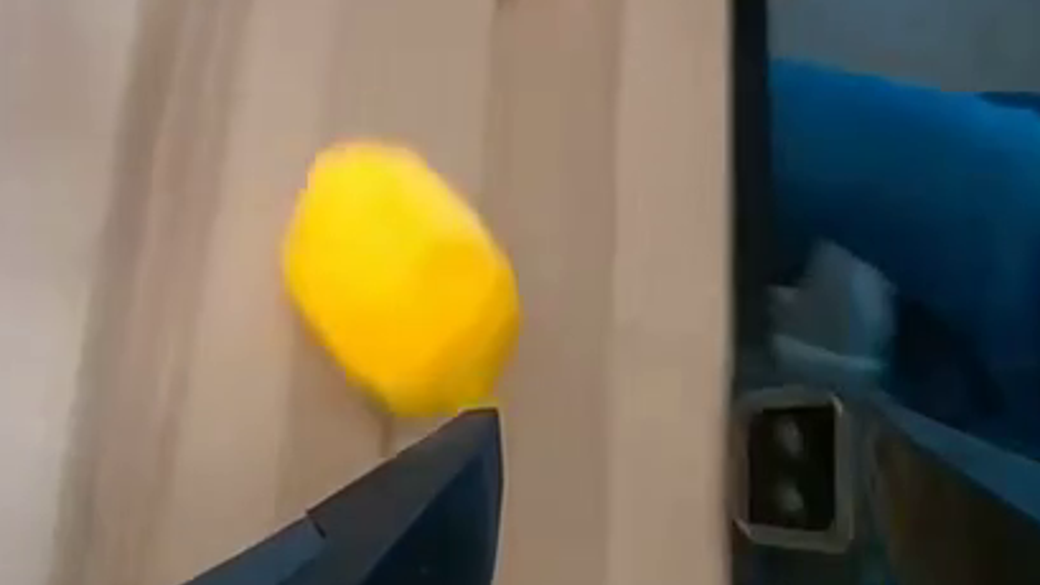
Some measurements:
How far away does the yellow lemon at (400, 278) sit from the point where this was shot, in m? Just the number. 0.179
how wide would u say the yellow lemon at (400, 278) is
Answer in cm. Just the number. 6.3
